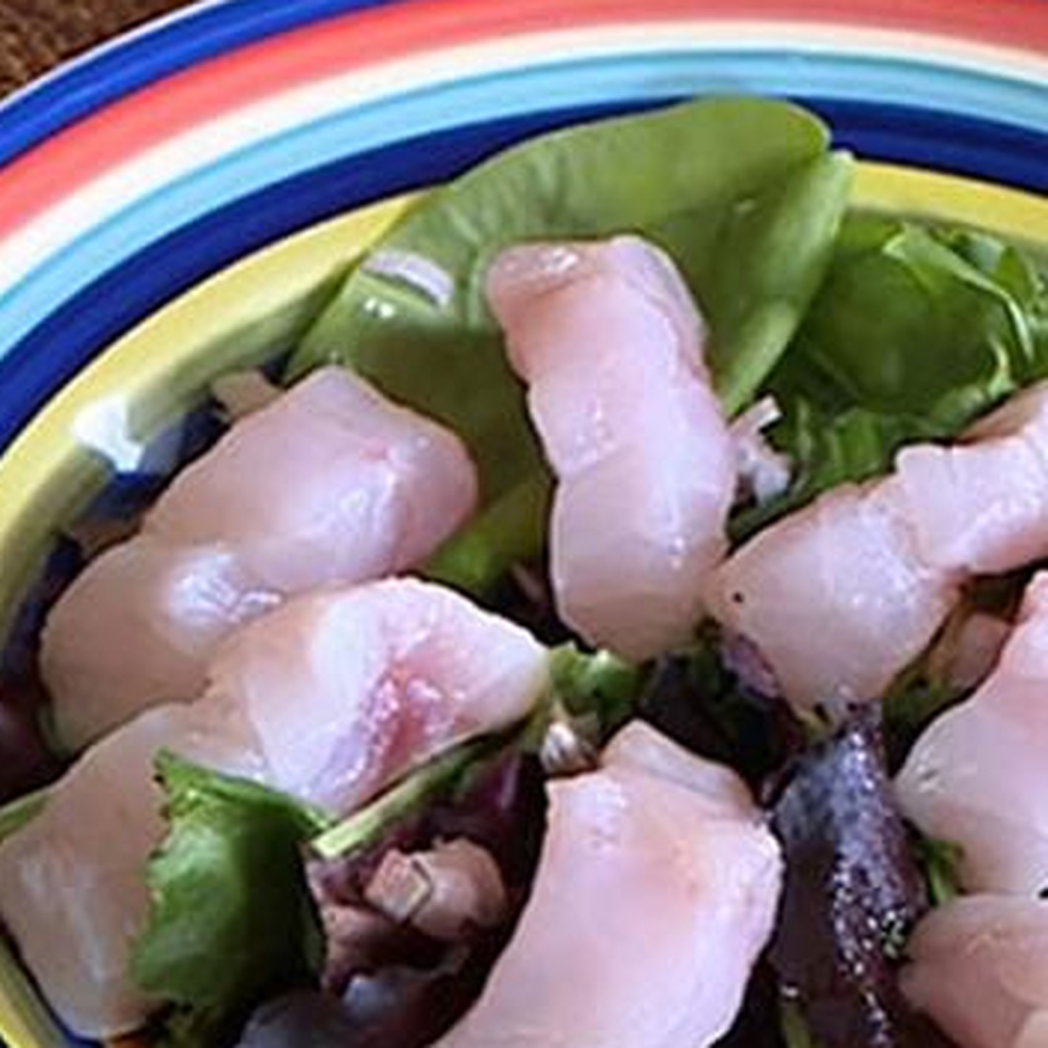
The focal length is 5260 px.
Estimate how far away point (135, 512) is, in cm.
62.6
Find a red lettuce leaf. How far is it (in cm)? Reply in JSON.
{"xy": [856, 915], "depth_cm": 56.2}
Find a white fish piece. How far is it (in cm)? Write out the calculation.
Pixel: (271, 731)
Edges: (10, 927), (491, 613)
Size in pixels = √((491 − 10)² + (927 − 613)²) = 574 px
Physical size ≈ 6.3 cm
Distance from the camera = focal length × physical size / size in pixels = 5260 × 6.3 / 574 = 57.7 cm
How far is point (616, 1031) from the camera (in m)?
0.546
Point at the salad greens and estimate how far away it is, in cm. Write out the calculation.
Pixel: (592, 188)
Edges: (289, 372), (823, 135)
Size in pixels = √((823 − 289)² + (372 − 135)²) = 584 px
Physical size ≈ 7.1 cm
Distance from the camera = focal length × physical size / size in pixels = 5260 × 7.1 / 584 = 63.9 cm
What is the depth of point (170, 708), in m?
0.579
